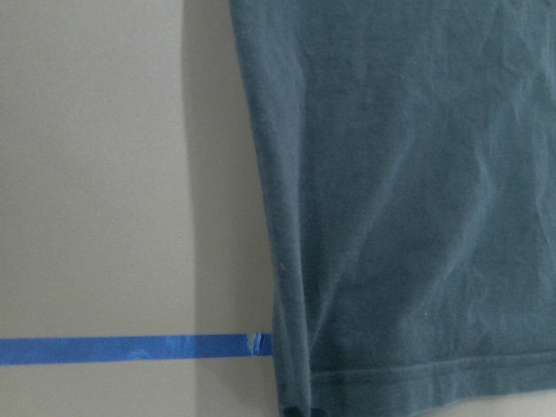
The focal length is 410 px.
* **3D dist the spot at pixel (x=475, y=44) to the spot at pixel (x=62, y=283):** 10.2 inches
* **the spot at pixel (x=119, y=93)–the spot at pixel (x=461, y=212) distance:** 7.3 inches
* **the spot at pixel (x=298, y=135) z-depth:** 8.0 inches
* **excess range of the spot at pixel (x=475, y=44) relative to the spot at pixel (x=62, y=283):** 3.5 inches
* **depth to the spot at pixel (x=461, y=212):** 9.0 inches
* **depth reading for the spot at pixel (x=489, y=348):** 8.9 inches
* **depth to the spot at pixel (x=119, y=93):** 7.0 inches
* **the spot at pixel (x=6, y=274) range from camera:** 6.2 inches
